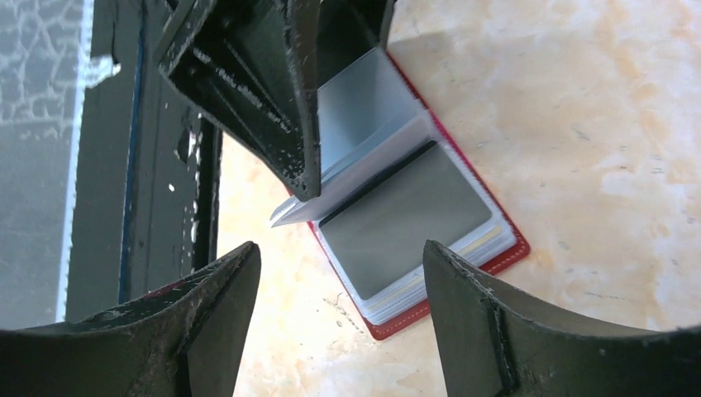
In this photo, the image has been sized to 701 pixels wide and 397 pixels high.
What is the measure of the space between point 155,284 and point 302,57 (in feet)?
0.72

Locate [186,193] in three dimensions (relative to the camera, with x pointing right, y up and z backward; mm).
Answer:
(-122, 6, -264)

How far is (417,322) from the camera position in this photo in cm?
21.1

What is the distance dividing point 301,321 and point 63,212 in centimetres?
22.3

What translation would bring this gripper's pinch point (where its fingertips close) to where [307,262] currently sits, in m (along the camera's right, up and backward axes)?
(-0.025, -0.020, -0.085)

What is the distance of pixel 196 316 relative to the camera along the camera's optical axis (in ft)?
0.28

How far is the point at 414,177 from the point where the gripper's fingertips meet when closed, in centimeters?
7.5

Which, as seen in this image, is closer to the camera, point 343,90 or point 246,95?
point 246,95

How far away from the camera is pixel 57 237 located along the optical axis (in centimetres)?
29.0

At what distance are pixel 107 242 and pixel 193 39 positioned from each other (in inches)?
8.57

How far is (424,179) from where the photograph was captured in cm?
20.1

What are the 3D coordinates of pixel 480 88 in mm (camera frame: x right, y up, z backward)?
(77, 67, -211)

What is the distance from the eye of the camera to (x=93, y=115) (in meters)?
0.29

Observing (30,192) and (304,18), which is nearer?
(304,18)

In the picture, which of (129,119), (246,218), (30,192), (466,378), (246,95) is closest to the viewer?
(466,378)

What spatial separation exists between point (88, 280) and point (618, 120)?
1.232ft

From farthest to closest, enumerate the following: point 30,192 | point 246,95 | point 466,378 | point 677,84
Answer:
point 30,192 → point 677,84 → point 246,95 → point 466,378

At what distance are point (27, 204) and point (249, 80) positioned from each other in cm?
29.0

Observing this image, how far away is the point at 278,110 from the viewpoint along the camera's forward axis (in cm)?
14.6

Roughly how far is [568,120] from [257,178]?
7.67 inches

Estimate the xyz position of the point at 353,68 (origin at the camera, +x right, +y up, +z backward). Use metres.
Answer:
(0.001, 0.072, -0.194)

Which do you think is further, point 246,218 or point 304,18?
point 246,218

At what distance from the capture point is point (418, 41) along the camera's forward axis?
0.22 metres

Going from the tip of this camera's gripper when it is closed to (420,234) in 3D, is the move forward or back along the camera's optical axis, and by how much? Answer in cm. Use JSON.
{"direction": "forward", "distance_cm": 4.9}

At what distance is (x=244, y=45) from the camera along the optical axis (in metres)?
0.14

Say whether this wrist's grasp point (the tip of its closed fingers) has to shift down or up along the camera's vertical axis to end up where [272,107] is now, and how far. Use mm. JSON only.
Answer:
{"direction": "up", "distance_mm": 58}

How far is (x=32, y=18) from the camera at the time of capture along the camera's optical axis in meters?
0.32
